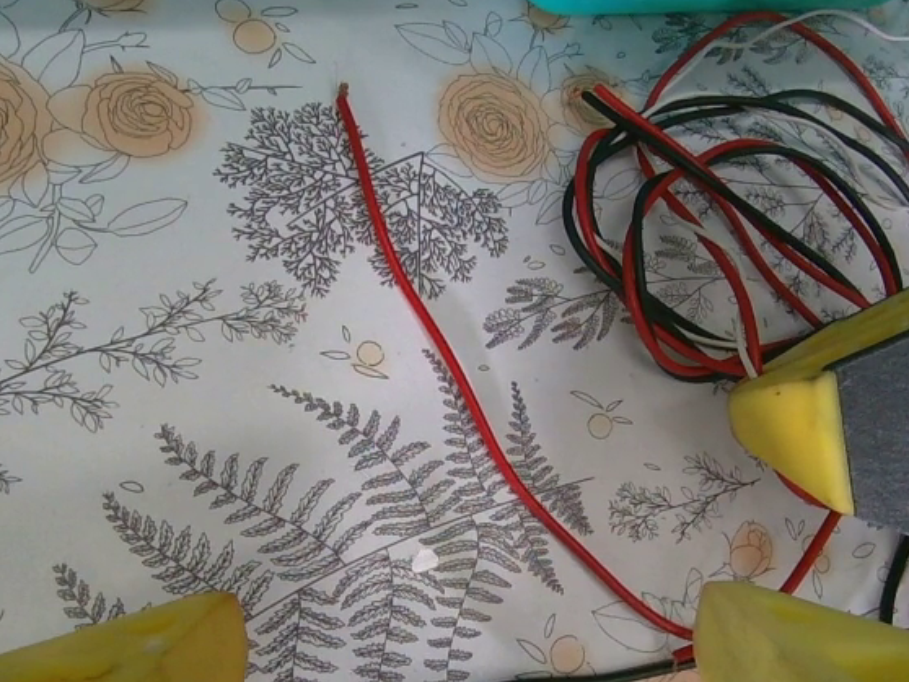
Which way should the end effector shift to line up with the wallpaper, left or right? Tell me briefly.
Confirmed: left.

Is the gripper going to be short of the wallpaper even after moving 10 cm in the direction it points?
nope

